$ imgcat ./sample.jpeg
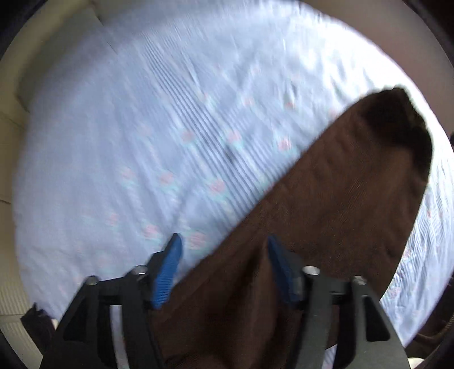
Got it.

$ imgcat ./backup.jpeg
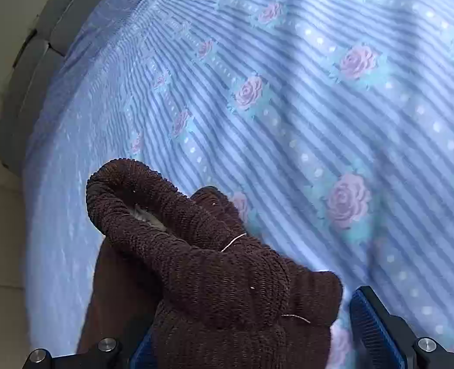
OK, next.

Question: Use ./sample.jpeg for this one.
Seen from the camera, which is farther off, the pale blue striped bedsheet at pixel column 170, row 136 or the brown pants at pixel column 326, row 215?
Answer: pale blue striped bedsheet

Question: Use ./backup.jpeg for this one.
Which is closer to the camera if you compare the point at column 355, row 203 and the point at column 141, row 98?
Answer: point at column 355, row 203

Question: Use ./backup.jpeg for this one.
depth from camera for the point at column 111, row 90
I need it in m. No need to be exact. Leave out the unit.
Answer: 0.37

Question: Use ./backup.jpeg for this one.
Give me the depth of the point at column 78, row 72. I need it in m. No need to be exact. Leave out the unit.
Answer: 0.82

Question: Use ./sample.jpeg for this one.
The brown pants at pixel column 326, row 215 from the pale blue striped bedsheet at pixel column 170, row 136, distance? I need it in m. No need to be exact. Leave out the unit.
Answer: 0.24

